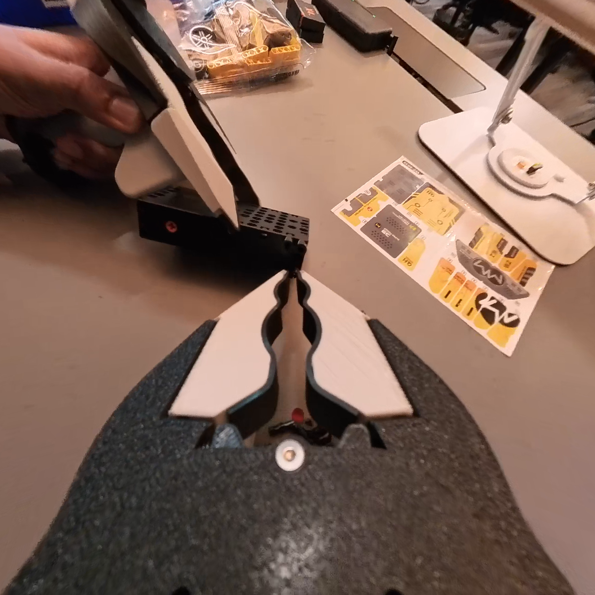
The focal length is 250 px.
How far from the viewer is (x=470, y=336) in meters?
0.202

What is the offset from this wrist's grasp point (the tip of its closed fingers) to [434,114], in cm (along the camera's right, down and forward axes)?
(18.2, -22.8, 17.9)

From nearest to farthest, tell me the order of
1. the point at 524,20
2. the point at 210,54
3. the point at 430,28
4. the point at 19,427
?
the point at 19,427, the point at 210,54, the point at 430,28, the point at 524,20

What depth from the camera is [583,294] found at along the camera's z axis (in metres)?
0.240

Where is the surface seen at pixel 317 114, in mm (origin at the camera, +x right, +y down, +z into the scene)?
(24, -215, 293)

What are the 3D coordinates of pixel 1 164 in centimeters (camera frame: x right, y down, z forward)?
(-23.6, -10.6, 19.9)

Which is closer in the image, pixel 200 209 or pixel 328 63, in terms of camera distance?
pixel 200 209

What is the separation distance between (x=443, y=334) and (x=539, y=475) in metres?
0.105

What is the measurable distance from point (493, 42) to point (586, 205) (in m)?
3.181

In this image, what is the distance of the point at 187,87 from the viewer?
0.172m

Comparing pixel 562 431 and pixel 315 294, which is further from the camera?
pixel 562 431

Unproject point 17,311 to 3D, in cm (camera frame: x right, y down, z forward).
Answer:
(-17.7, 0.9, 15.8)

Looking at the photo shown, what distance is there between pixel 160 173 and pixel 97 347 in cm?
11.4

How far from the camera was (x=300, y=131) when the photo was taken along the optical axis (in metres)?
0.275

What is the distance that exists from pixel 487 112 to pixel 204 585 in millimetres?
515

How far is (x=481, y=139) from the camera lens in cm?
31.7

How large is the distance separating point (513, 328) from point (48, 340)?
0.343 metres

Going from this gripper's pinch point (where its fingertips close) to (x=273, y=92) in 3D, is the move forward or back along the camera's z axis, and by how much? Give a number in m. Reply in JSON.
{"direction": "forward", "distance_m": 0.143}

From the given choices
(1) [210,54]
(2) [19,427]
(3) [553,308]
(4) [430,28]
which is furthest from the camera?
(4) [430,28]

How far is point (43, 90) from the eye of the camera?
132mm

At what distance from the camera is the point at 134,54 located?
0.113 m

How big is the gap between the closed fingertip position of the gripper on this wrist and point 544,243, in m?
0.277

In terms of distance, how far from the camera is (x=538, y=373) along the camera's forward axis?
0.648ft

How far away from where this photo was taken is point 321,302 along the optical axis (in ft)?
0.351

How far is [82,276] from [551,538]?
345 millimetres

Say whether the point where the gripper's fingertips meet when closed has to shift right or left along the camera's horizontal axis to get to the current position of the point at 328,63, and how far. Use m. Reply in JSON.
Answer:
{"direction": "right", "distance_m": 0.042}

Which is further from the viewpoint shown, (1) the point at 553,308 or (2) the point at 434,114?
(2) the point at 434,114
